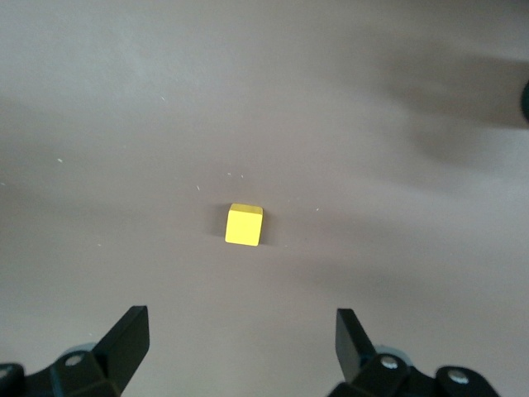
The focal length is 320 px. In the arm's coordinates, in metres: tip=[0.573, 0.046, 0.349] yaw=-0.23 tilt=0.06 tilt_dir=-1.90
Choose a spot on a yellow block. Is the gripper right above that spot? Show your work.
Yellow block: at (245, 218)
Spot straight below the gripper: (258, 198)
Gap right in the picture ≈ -0.019 m
Gap up in the picture ≈ -0.022 m
Picture right, in the arm's axes = (cos(yaw), sin(yaw)) = (cos(-0.23), sin(-0.23)) = (0.974, -0.228)
Picture up, in the arm's axes = (-sin(yaw), cos(yaw)) = (0.228, 0.974)
Move = gap right × picture right + gap up × picture up = -0.019 × (0.974, -0.228) + (-0.022) × (0.228, 0.974) = (-0.024, -0.017) m
Goal = tip + move = (0.573, 0.046) + (-0.024, -0.017) = (0.549, 0.029) m
Length of the move = √((-0.024)² + (-0.017)²) = 0.029 m
Lined up (within 0.02 m)? 0.029 ≥ 0.02, so no
